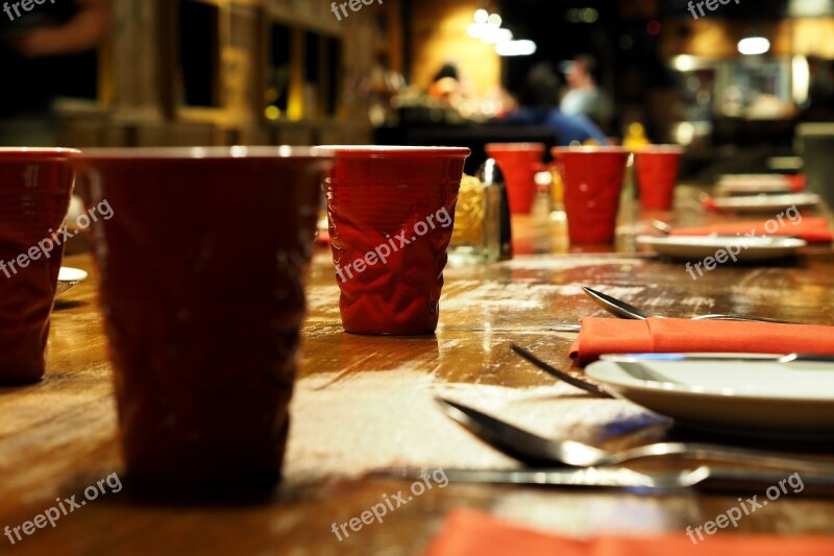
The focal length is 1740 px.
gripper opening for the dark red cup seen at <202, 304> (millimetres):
74
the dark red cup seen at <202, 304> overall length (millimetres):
123
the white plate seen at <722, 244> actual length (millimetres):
151
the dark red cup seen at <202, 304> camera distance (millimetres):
644
